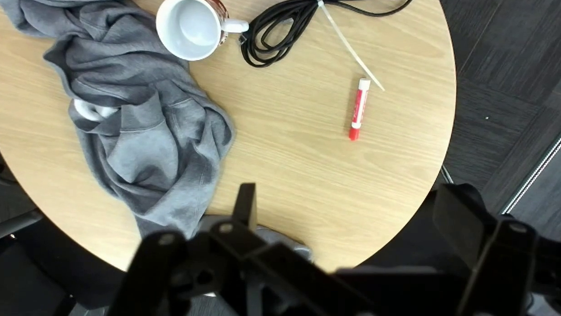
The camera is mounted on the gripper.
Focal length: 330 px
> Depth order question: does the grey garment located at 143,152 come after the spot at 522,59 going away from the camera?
nope
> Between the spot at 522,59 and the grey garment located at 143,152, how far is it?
approximately 1427mm
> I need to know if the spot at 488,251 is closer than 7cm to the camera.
nope
